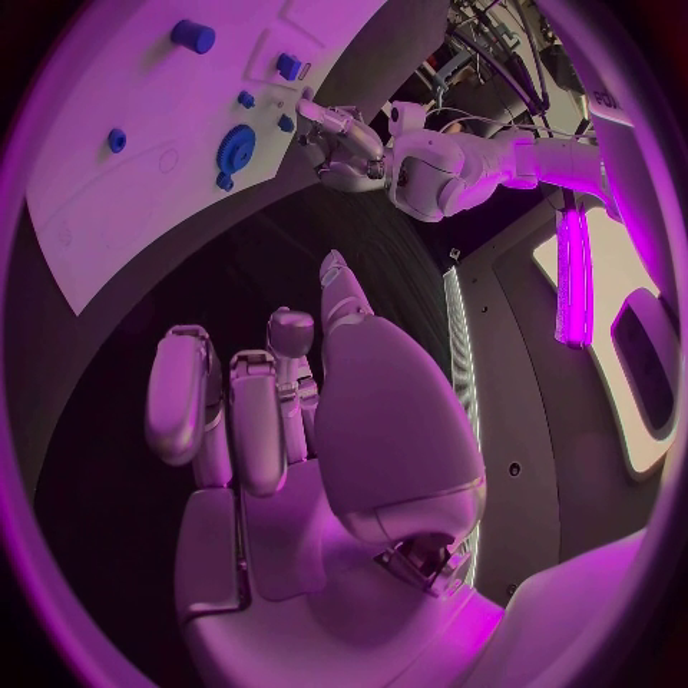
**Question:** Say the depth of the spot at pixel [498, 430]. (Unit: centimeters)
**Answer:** Depth: 100.1 cm.

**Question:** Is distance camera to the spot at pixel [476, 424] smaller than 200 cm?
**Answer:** Yep

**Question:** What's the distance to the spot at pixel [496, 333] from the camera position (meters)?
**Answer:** That's 1.427 m.

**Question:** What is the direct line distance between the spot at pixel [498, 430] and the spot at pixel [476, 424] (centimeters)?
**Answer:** Estimated: 16.9 cm.

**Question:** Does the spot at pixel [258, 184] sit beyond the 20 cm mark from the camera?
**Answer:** Yep

